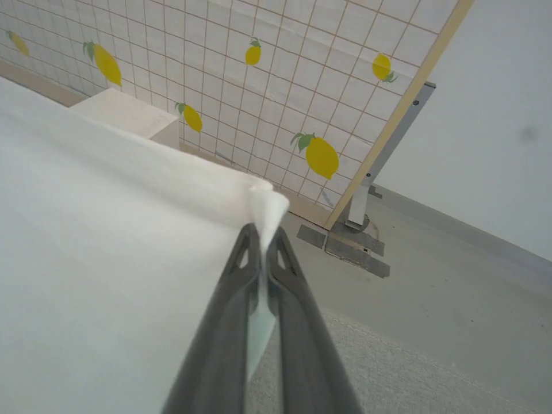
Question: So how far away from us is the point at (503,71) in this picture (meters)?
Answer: Roughly 0.557 m.

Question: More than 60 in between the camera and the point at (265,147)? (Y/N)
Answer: N

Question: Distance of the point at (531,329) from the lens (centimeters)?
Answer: It's roughly 69.5 cm from the lens.

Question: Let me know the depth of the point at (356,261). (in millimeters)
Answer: 693 mm from the camera.

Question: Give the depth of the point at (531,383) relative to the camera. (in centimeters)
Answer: 59.8 cm, roughly.

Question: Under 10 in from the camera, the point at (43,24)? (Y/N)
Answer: N

